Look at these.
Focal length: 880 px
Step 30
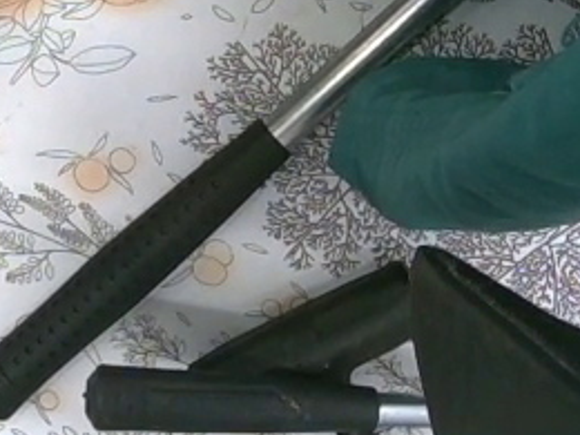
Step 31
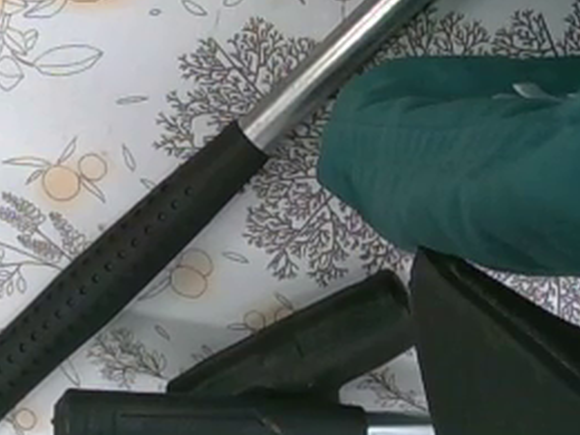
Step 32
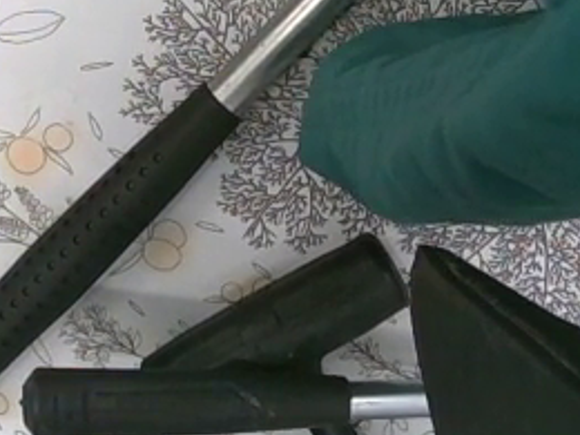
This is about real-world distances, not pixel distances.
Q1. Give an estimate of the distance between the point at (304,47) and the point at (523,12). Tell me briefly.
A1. About 5.7 cm, straight-line.

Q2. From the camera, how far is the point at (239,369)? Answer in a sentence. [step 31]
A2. That's 24.2 cm.

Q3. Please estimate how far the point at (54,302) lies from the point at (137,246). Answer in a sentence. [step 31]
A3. I'd say 3.1 cm.

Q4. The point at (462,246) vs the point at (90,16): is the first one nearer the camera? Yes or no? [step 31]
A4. yes

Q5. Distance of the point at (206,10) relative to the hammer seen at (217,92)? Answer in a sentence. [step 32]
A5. It's about 2.5 cm.

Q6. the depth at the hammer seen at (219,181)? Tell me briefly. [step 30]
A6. Roughly 25.6 cm from the viewpoint.

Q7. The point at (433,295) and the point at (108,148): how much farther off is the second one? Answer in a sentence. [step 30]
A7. That's about 13.2 cm.

